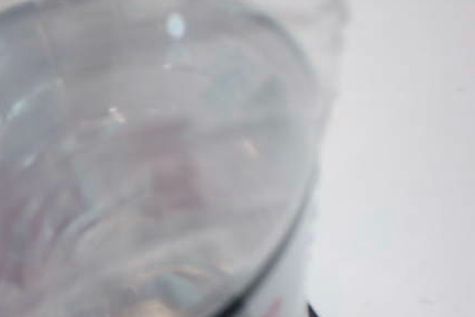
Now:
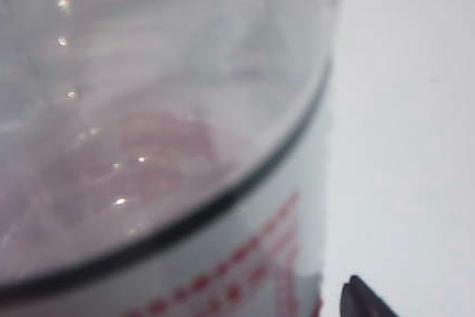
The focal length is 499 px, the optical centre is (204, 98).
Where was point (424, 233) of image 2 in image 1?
[440, 220]
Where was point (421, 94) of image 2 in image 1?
[447, 100]
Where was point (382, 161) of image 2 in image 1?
[406, 155]
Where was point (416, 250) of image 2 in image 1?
[431, 233]
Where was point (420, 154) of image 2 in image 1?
[442, 153]
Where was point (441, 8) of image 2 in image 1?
[472, 24]
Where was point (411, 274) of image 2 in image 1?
[426, 252]
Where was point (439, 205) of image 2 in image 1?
[455, 197]
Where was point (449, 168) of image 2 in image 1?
[467, 167]
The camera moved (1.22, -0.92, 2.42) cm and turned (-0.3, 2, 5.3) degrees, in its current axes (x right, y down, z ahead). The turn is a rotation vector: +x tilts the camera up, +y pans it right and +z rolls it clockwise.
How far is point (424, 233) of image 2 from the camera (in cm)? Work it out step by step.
Same point in image 1: (440, 220)
Lens distortion: small
Without the rotation = (440, 220) rotated by (0.3, -2, -5.3) degrees = (429, 194)
Parallax in y = 194 - 233 = -39 px
Pixels from centre = 194 - 98 = 96 px
Depth = (focal length · move down - pixels from centre · move ahead) / parallax = (499 · (-0.92) - 96 · 2.42) / (-39) = (-459.08 - 232.32) / (-39) = -691.4 / (-39) = 17.7 cm
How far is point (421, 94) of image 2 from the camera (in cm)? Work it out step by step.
Same point in image 1: (447, 100)
Lens distortion: small
Without the rotation = (447, 100) rotated by (0.3, -2, -5.3) degrees = (425, 76)
Parallax in y = 76 - 94 = -18 px
Pixels from centre = 76 - 98 = -22 px
Depth = (focal length · move down - pixels from centre · move ahead) / parallax = (499 · (-0.92) - (-22) · 2.42) / (-18) = (-459.08 - (-53.24)) / (-18) = -405.84 / (-18) = 22.5 cm
